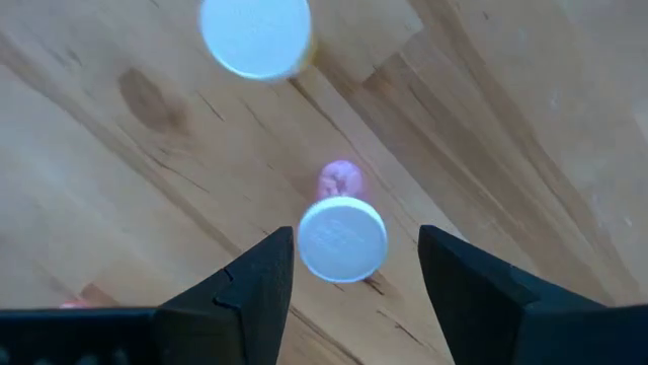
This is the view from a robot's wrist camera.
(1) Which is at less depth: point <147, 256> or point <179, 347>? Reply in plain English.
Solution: Looks like point <179, 347>.
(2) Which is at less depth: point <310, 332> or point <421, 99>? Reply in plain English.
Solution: Looks like point <421, 99>.
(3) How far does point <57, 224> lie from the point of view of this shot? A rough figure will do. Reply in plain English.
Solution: The depth is 0.16 meters.
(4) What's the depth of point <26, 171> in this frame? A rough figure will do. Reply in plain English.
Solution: Somewhere near 0.15 meters.
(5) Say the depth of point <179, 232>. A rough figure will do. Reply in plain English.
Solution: About 0.16 meters.
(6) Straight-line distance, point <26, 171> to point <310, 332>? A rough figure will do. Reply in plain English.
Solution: The distance is about 0.16 meters.
